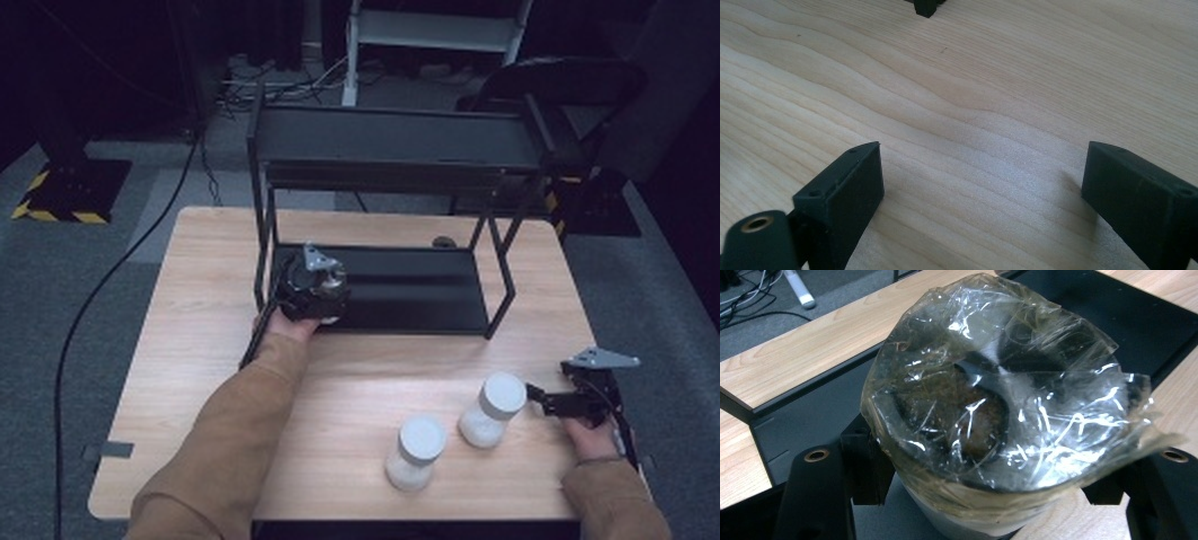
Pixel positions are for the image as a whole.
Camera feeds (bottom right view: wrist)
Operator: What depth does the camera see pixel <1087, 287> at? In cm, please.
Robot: roughly 29 cm
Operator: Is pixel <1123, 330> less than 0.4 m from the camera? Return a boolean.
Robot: true
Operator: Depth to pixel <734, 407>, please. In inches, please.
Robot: roughly 8 in
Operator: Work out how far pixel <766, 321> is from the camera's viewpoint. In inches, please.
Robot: roughly 56 in
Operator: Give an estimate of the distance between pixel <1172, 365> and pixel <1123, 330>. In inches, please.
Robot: roughly 2 in
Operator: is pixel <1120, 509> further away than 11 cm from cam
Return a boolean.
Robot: true
